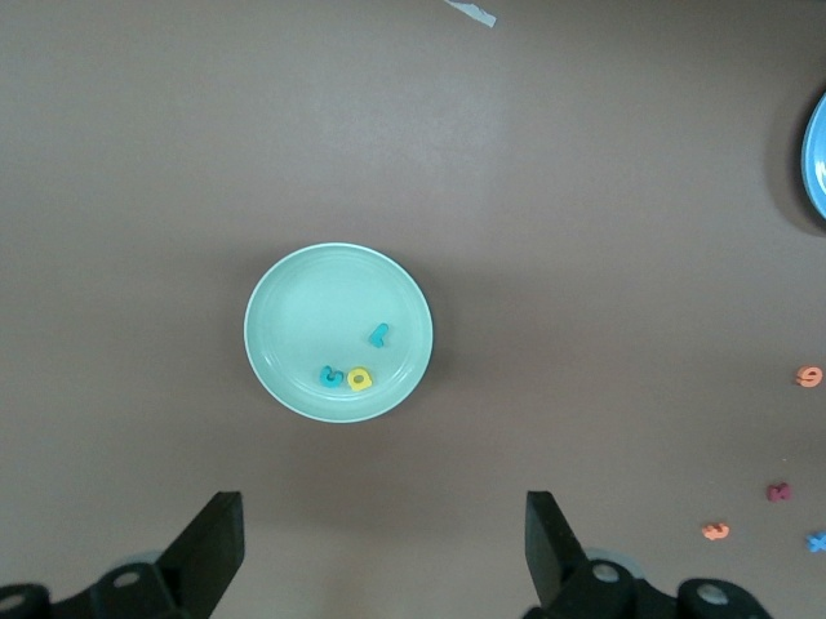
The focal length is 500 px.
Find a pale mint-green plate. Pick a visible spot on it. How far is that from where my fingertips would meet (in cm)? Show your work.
Where the fingertips would meet: at (385, 504), depth ≈ 16.4 cm
Pale mint-green plate: at (316, 308), depth ≈ 54.1 cm
Ahead = object depth - fingertip depth = 54.1 - 16.4 = 37.7 cm
Right of the fingertips ≈ -9.8 cm
Down from the fingertips ≈ -6.9 cm
Total distance = √(ahead² + right² + down²) = √(37.7² + (-9.8)² + (-6.9)²) = 39.6 cm
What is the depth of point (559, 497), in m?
0.618
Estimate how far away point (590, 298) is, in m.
0.557
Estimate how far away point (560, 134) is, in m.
0.513
